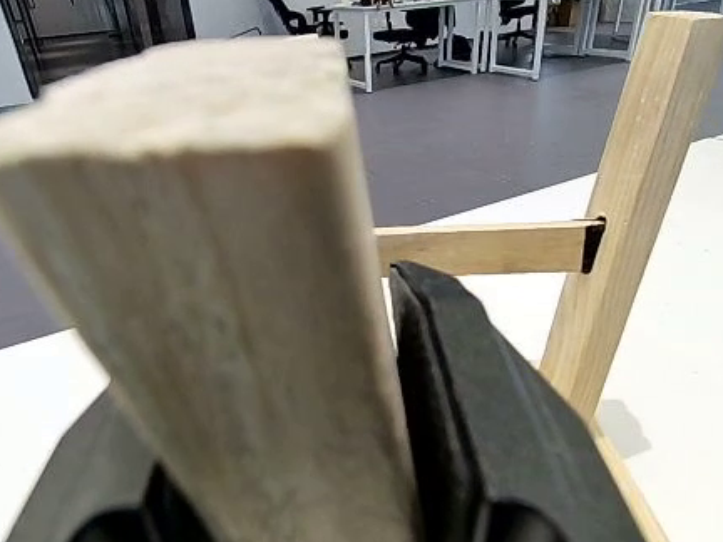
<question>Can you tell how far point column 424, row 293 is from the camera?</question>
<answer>7 cm</answer>
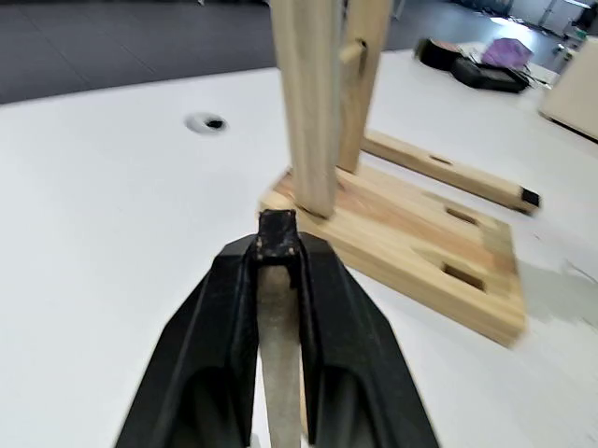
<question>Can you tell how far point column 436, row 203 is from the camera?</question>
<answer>29 cm</answer>
